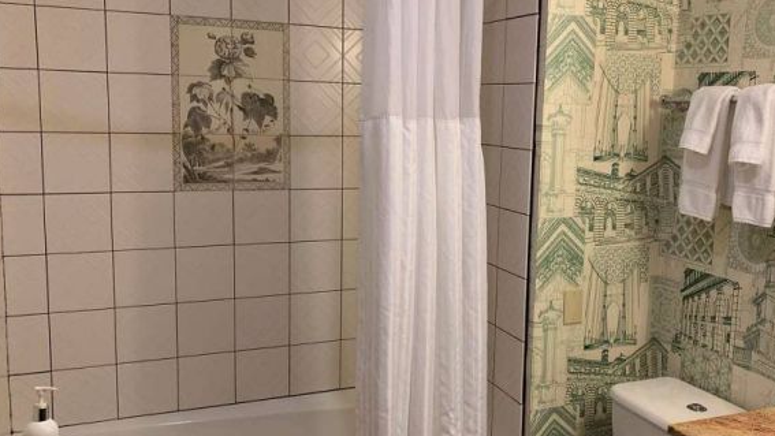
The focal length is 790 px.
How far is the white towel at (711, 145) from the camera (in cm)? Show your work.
Edges: (713, 85), (695, 219)
Actual size ~ 35.7 cm
Apparent size = sqrt((713 - 695)**2 + (219 - 85)**2) = 135 px
Depth = focal length * actual size / apparent size = 790 * 35.7 / 135 = 208.9 cm
